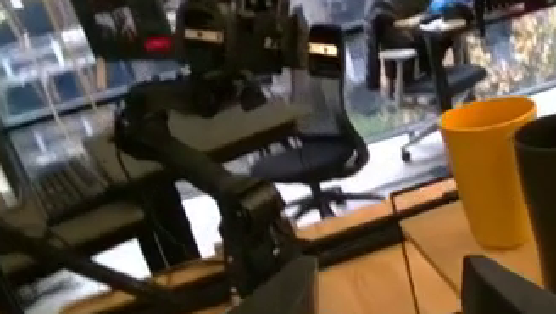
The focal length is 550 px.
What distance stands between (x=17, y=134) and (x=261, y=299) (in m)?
4.031

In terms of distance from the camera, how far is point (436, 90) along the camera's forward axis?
312.5 centimetres

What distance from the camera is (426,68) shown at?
3.434 meters

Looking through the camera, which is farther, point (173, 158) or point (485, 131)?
point (173, 158)

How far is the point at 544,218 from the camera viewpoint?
0.367 m

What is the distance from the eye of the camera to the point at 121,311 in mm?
887

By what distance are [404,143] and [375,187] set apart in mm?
539

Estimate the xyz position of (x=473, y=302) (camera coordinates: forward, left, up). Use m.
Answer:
(0.094, -0.035, -0.026)

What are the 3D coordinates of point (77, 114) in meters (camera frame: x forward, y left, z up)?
(3.753, 1.286, 0.268)

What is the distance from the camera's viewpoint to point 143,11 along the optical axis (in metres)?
1.258

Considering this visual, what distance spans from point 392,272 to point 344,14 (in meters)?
3.333

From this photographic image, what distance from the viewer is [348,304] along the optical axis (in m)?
0.744

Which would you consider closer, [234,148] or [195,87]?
[195,87]

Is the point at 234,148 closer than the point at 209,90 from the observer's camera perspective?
No

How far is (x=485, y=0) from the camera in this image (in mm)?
2378

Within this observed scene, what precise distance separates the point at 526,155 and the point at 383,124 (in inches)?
134.75

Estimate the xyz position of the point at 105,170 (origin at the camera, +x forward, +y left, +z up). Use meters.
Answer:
(1.313, 0.389, -0.033)

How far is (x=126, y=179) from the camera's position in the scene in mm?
1183

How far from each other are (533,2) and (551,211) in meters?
2.383

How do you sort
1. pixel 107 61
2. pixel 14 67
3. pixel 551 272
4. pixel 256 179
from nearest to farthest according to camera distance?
pixel 551 272
pixel 256 179
pixel 107 61
pixel 14 67

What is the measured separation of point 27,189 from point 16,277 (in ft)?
1.747

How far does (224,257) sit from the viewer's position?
908 mm

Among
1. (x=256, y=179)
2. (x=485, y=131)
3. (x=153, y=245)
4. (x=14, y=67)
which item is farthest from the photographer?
(x=14, y=67)
